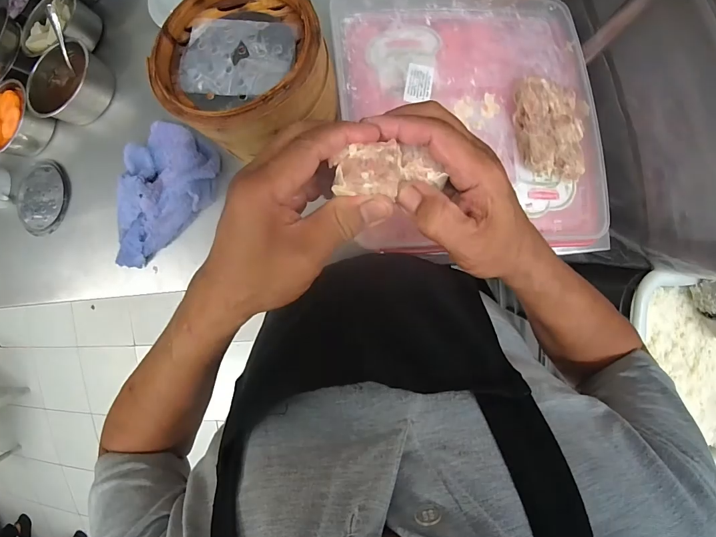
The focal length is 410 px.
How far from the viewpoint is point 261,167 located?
8.37 inches

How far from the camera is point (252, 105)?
0.28 meters

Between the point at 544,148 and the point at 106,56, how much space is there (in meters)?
0.63

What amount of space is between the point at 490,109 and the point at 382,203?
287 millimetres

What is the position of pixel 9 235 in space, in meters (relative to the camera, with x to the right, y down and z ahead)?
(-0.571, -0.061, 0.499)

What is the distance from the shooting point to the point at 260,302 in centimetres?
23.4

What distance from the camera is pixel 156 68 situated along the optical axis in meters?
0.28

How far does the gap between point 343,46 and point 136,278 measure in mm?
408

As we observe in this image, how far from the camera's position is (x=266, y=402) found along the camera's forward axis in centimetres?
24.4

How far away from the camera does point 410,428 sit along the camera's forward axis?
209mm

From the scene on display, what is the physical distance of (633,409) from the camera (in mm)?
231

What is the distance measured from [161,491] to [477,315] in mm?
269

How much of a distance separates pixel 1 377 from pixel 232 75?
1.97m

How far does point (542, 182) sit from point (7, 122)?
735 mm

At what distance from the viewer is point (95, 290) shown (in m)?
0.50

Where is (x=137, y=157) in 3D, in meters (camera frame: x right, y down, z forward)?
(-0.282, -0.148, 0.466)

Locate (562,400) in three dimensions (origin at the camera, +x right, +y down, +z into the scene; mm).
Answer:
(133, 82, 229)

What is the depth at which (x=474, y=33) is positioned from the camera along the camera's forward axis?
0.44 metres
